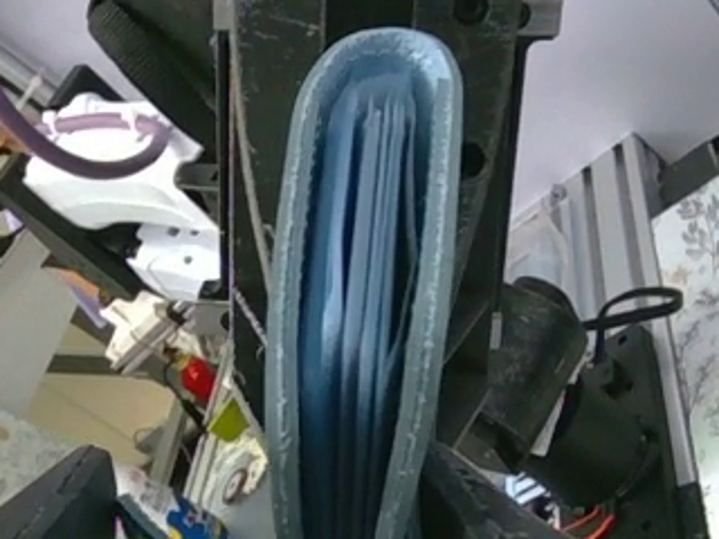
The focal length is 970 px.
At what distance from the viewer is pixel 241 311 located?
0.785 ft

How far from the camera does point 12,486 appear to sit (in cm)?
222.3

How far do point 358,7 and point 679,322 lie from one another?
0.436m

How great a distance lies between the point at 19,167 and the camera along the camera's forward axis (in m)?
0.538

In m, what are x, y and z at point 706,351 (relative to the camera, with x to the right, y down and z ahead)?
(0.195, 0.047, 0.568)

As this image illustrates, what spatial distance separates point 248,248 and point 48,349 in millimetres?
2525

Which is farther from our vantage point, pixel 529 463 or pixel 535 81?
pixel 535 81

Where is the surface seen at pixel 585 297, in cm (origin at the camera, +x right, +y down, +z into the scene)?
(15.4, 2.1, 68.8)

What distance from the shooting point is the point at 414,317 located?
0.419ft

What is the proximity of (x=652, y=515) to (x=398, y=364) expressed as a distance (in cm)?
42.3

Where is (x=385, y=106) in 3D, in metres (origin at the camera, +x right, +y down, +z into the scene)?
(0.003, -0.023, 0.144)

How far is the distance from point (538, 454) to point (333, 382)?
39.8 centimetres

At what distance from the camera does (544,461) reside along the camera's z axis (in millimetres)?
514

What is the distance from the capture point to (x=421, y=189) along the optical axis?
5.40 inches

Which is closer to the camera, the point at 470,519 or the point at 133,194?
the point at 470,519

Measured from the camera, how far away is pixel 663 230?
0.670 meters

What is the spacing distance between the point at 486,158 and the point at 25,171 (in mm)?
395

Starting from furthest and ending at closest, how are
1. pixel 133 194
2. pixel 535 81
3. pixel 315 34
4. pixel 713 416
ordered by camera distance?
pixel 535 81 → pixel 713 416 → pixel 133 194 → pixel 315 34

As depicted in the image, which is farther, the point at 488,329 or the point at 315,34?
the point at 488,329

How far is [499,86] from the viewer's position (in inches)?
8.37

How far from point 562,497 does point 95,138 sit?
31.4 cm

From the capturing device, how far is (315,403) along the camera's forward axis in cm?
12.3

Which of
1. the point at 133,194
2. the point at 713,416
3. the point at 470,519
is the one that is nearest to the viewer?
the point at 470,519
